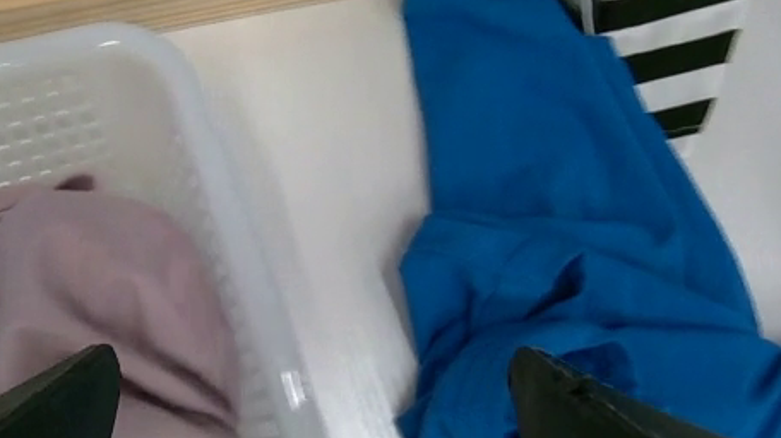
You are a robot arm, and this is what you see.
How far must the arm move sideways so the gripper is aligned with the blue garment at pixel (571, 242) (centimeters)? Number only. Use signs: + is right. Answer: 13.4
Can you confirm the white basket at pixel (103, 100) lies to the right of the end effector? Reply YES or NO. Answer: NO
State the distance between the gripper fingertips and the mauve garment at pixel (38, 274). Use centimeters. Number only. Answer: 15.9
Along the approach direction, how far must the gripper still advance to reach the blue garment at pixel (571, 242) (centimeters)? Number only. Answer: 17.3
